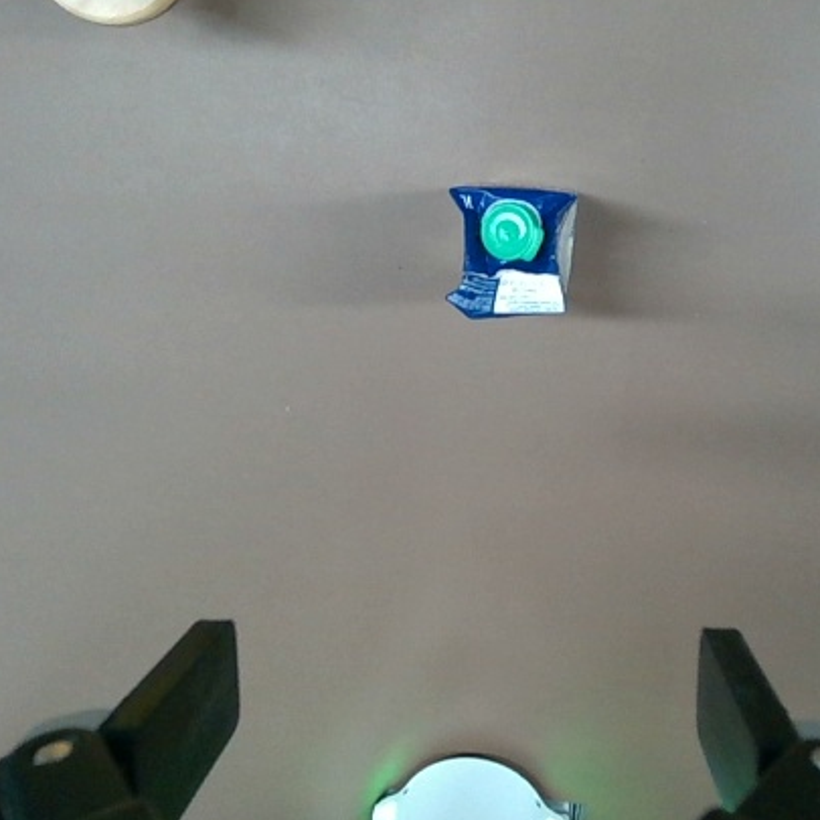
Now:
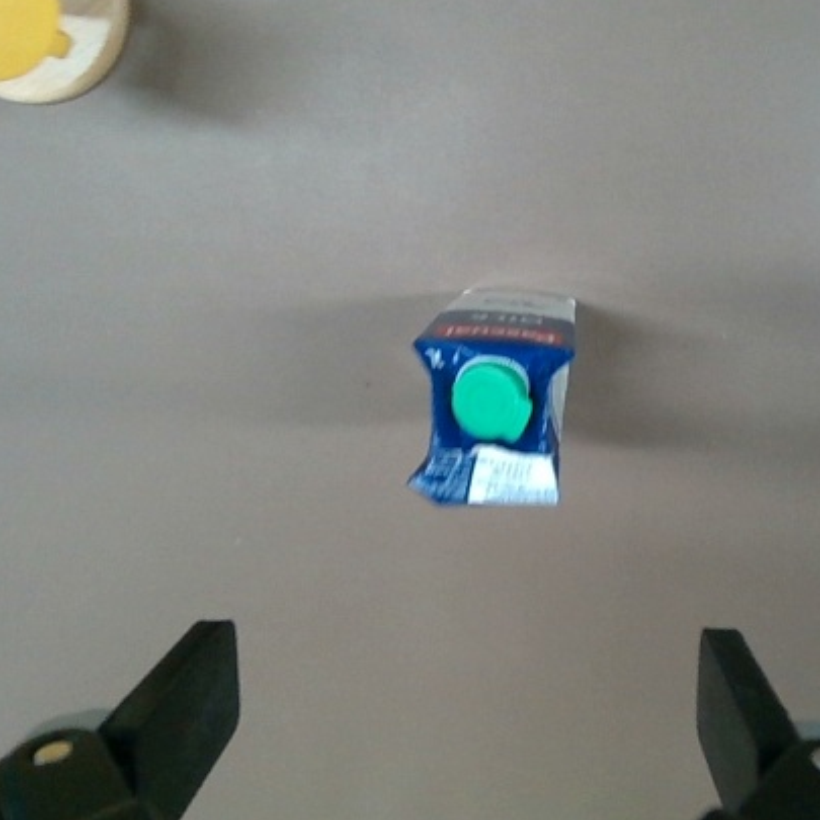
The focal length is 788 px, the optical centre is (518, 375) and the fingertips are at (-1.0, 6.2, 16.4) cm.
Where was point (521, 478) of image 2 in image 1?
[535, 294]
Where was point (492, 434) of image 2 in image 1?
[512, 257]
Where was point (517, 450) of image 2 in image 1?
[531, 272]
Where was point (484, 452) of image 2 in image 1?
[506, 275]
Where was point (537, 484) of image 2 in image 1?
[548, 298]
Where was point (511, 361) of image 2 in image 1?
[526, 202]
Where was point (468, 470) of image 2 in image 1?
[493, 289]
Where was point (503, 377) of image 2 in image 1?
[520, 213]
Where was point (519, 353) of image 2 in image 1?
[532, 197]
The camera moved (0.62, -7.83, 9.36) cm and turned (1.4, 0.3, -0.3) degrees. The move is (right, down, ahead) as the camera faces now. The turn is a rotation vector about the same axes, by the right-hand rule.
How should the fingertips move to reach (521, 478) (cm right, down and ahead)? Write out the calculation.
In image 1: (535, 294)
Lens distortion: small
Corrected for the turn = (535, 294) rotated by (-1.4, -0.3, 0.3) degrees = (531, 313)
Disparity in y = 313 - 478 = -165 px
Pixels from centre = 313 - 375 = -62 px
Depth = (focal length * move down - pixels from centre * move ahead) / disparity = (788 * (-7.83) - (-62) * 9.36) / (-165) = (-6170.04 - (-580.32)) / (-165) = -5589.72 / (-165) = 33.9 cm
Right of the camera = (x - centre x) * depth / focal length = (521 - 518) * 33.9 / 788 = 0.1 cm
Down from the camera = (y - centre y) * depth / focal length = (478 - 375) * 33.9 / 788 = 4.4 cm
From the fingertips = (right, down, depth) - fingertips = (0.1, 4.4, 33.9) - (-1.0, 6.2, 16.4) = (1.1, -1.8, 17.5) cm
Between the fingers? no
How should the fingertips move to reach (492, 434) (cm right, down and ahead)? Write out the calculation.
In image 1: (512, 257)
Lens distortion: small
Corrected for the turn = (512, 257) rotated by (-1.4, -0.3, 0.3) degrees = (508, 277)
Disparity in y = 277 - 434 = -157 px
Pixels from centre = 277 - 375 = -98 px
Depth = (focal length * move down - pixels from centre * move ahead) / disparity = (788 * (-7.83) - (-98) * 9.36) / (-157) = (-6170.04 - (-917.28)) / (-157) = -5252.76 / (-157) = 33.5 cm
Right of the camera = (x - centre x) * depth / focal length = (492 - 518) * 33.5 / 788 = -1.1 cm
Down from the camera = (y - centre y) * depth / focal length = (434 - 375) * 33.5 / 788 = 2.5 cm
From the fingertips = (right, down, depth) - fingertips = (-1.1, 2.5, 33.5) - (-1.0, 6.2, 16.4) = (-0.1, -3.7, 17.1) cm
Between the fingers? no
